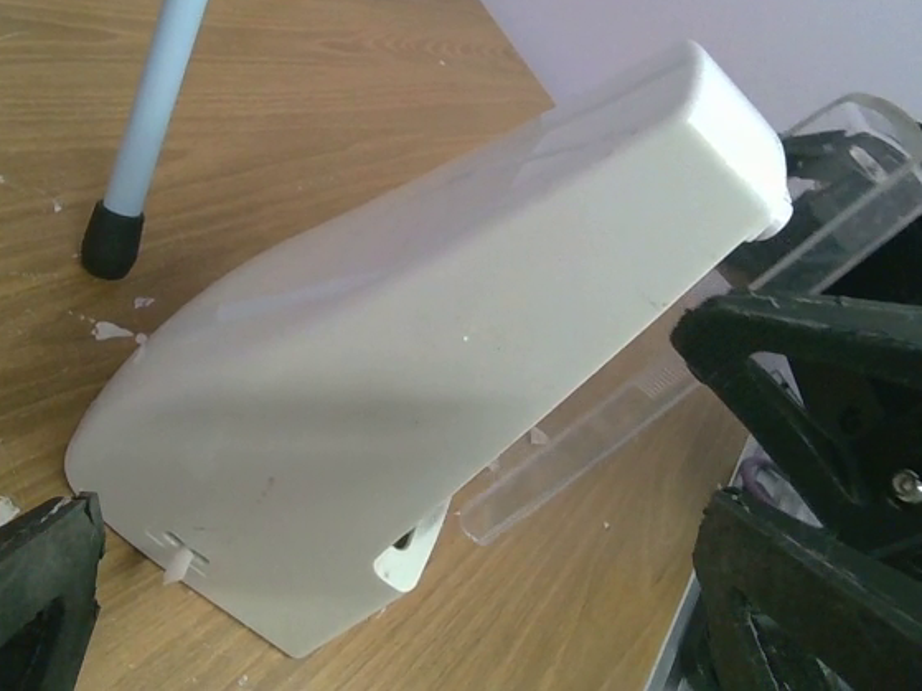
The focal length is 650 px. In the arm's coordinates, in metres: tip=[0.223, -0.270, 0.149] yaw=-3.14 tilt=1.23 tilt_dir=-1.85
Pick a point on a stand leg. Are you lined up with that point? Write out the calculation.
Stand leg: at (114, 230)
Where the gripper would land if it went straight down: (99, 674)
Gap right in the picture: about -0.040 m, ignoring height (the point only appears right of the landing spot because of the viewpoint)
Gap up in the picture: about 0.132 m
Picture right, in the arm's axes = (cos(yaw), sin(yaw)) = (cos(-3.14), sin(-3.14)) = (-1.000, -0.002)
Picture up, in the arm's axes = (-sin(yaw), cos(yaw)) = (0.002, -1.000)
Move = gap right * picture right + gap up * picture up = -0.040 * (-1.000, -0.002) + 0.132 * (0.002, -1.000) = (0.040, -0.132) m
Goal = tip + move = (0.223, -0.270) + (0.040, -0.132) = (0.263, -0.402) m
Distance to move = sqrt(0.040^2 + (-0.132)^2) = 0.138 m
Lined up (within 0.02 m)? 0.138 >= 0.02, so no
